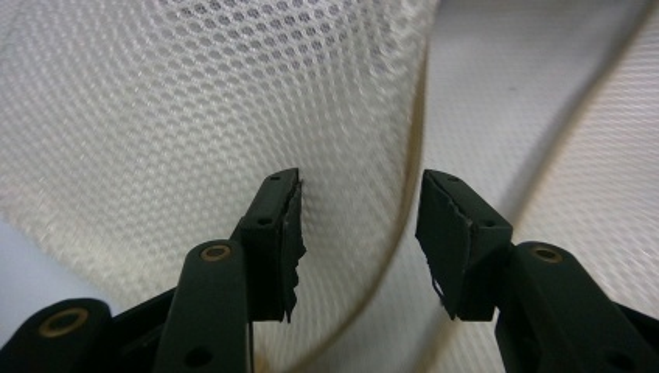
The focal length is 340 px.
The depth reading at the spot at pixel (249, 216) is eight centimetres.
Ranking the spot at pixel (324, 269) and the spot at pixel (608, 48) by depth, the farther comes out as the spot at pixel (608, 48).
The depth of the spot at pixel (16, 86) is twelve centimetres.
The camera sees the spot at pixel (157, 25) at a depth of ten centimetres.
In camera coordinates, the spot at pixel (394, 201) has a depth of ten centimetres.
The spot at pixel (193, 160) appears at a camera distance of eleven centimetres.
